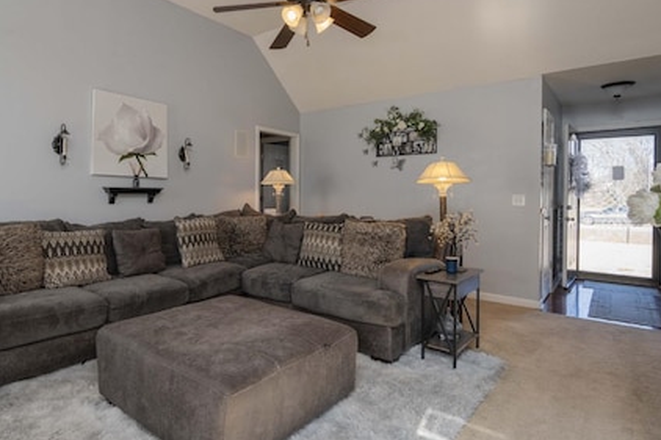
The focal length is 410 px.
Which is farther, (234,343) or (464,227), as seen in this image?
(464,227)

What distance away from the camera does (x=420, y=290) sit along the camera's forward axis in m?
3.18

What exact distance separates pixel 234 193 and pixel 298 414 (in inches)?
137

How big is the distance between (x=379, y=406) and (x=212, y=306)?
1102 mm

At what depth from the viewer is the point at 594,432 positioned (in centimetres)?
230

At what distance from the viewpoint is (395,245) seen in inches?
134

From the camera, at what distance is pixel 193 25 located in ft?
14.3

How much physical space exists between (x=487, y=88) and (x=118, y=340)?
455cm

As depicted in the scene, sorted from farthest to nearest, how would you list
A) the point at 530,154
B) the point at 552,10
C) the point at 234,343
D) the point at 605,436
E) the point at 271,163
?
the point at 271,163
the point at 530,154
the point at 552,10
the point at 605,436
the point at 234,343

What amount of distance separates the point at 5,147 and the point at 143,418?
2.52 meters

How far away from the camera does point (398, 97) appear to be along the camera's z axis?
17.8ft

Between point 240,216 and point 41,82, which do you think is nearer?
point 41,82

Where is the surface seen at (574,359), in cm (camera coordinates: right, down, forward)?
(170, 99, 328)

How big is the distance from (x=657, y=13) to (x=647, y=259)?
4.09m

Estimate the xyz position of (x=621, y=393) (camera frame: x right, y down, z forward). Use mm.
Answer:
(1672, 1012, 2749)

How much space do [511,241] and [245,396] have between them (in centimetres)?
397

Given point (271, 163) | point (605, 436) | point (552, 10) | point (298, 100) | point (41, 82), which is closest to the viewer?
point (605, 436)

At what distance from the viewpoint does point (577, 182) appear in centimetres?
646

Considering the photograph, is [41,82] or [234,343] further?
[41,82]

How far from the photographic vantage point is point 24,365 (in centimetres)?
226

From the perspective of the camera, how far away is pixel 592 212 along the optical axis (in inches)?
274

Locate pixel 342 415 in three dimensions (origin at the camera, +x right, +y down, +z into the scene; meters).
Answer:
(0.04, 1.00, 2.21)

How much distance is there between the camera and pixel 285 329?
2156 mm
